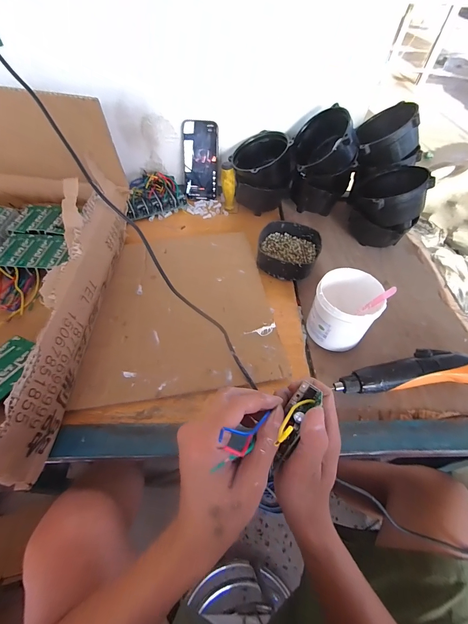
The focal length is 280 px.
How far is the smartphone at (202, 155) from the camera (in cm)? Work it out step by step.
Edges: (199, 120), (201, 199)
Real size parallel to the image plane ≈ 18.6 cm
Apparent size = sqrt((201 - 199)^2 + (199 - 120)^2) = 79 px
Depth = focal length * real size / apparent size = 280 * 18.6 / 79 = 65.9 cm
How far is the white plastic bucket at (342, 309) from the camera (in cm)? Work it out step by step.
Edges: (370, 274), (315, 343)
Real size parallel to the image plane ≈ 14.1 cm
Apparent size = sqrt((370 - 315)^2 + (343 - 274)^2) = 88 px
Depth = focal length * real size / apparent size = 280 * 14.1 / 88 = 44.9 cm
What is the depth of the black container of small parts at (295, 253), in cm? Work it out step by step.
Edges: (257, 250), (321, 250)
Real size parallel to the image plane ≈ 12.6 cm
Apparent size = 321 - 257 = 64 px
Depth = focal length * real size / apparent size = 280 * 12.6 / 64 = 55.1 cm
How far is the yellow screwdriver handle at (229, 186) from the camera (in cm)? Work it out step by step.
Edges: (226, 161), (230, 211)
Real size parallel to the image plane ≈ 11.4 cm
Apparent size = sqrt((230 - 226)^2 + (211 - 161)^2) = 50 px
Depth = focal length * real size / apparent size = 280 * 11.4 / 50 = 63.8 cm
